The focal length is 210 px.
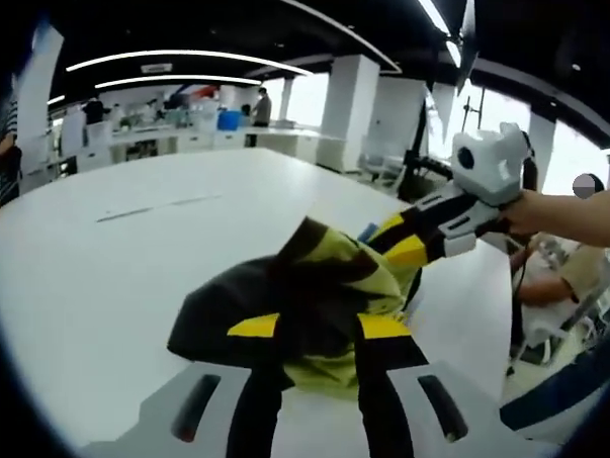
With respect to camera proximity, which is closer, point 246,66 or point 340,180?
point 340,180

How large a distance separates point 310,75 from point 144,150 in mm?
4113

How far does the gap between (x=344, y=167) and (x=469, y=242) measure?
3786 millimetres

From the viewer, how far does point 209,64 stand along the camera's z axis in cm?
381.3

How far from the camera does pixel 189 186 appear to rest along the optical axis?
0.46 metres

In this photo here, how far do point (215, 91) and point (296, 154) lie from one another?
3.76 m

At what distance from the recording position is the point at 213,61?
144.90 inches

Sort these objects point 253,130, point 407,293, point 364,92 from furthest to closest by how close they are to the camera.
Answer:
point 364,92, point 253,130, point 407,293

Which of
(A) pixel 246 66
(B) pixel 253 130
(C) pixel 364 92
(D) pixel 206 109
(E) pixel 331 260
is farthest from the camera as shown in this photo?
(A) pixel 246 66

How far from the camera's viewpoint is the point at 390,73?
3447 millimetres

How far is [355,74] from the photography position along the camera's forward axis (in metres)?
3.04

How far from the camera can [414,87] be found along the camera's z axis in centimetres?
323.7

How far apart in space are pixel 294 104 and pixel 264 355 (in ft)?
18.49

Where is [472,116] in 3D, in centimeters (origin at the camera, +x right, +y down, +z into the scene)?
(128.3, -87.5, 110.6)

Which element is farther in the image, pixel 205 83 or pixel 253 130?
pixel 205 83

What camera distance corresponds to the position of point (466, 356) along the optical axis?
145mm

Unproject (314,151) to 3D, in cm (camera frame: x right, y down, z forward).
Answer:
(12.8, -116.4, 306.9)

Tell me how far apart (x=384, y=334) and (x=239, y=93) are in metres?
6.29

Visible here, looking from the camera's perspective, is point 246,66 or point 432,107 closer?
point 432,107

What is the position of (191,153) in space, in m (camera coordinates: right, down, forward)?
(-0.520, -0.341, 0.837)

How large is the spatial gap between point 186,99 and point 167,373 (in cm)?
599.3

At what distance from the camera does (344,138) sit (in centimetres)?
357.5

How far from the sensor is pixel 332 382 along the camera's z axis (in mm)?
126
